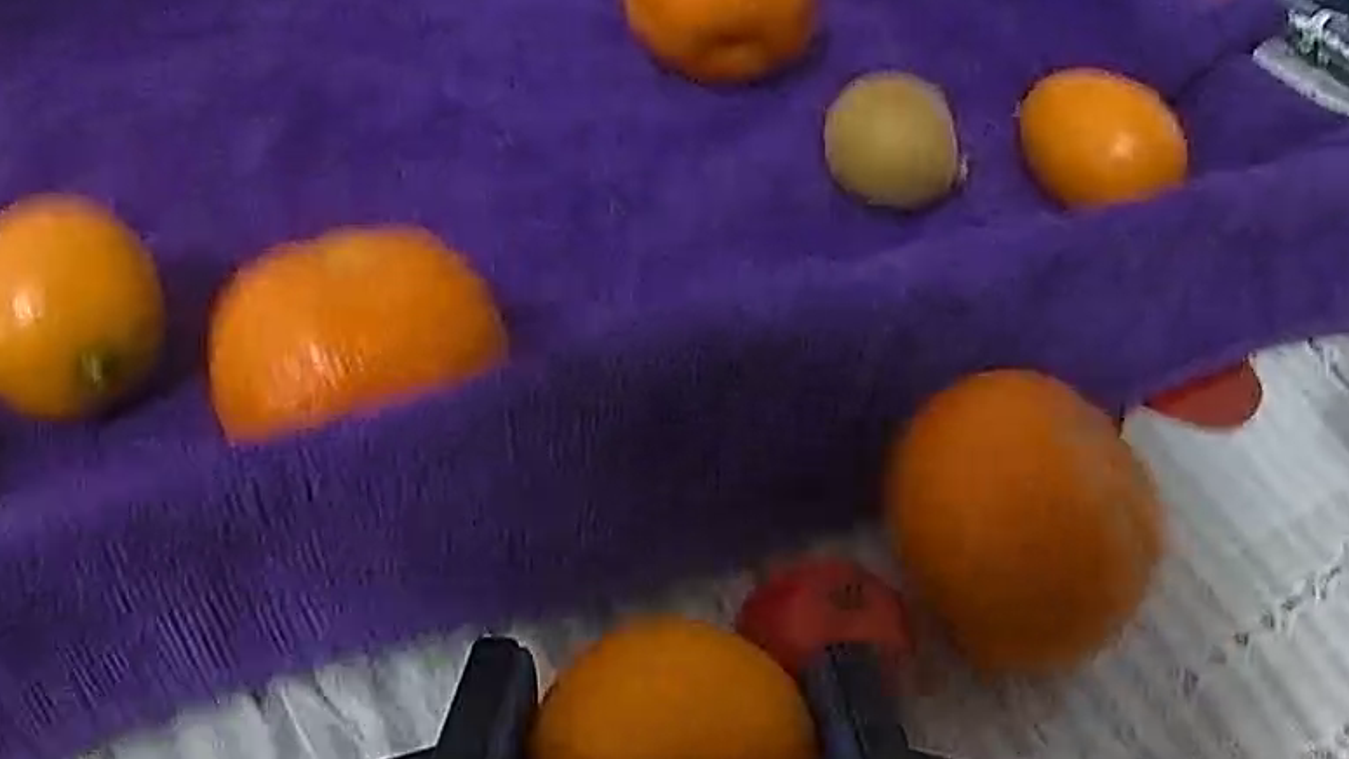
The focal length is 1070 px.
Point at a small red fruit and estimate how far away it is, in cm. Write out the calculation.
Location: (806, 610)
Endpoints: (738, 616), (911, 619)
Apparent span = √((911 - 738)² + (619 - 616)²) = 173 px
Physical span ≈ 2.3 cm
Depth = focal length · physical span / apparent span = 1070 · 2.3 / 173 = 14.2 cm
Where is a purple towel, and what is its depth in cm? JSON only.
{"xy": [246, 53], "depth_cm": 23.1}
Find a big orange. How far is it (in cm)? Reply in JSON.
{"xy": [1019, 500], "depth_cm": 12.6}
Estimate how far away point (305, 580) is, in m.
0.123
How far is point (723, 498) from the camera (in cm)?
15.0
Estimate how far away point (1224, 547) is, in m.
0.170
